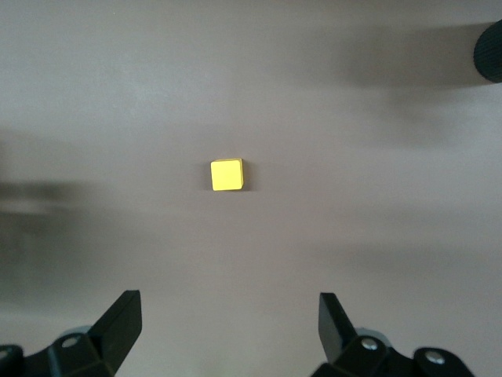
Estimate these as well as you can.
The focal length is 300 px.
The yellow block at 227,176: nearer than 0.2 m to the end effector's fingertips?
No.
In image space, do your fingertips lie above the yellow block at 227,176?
No.
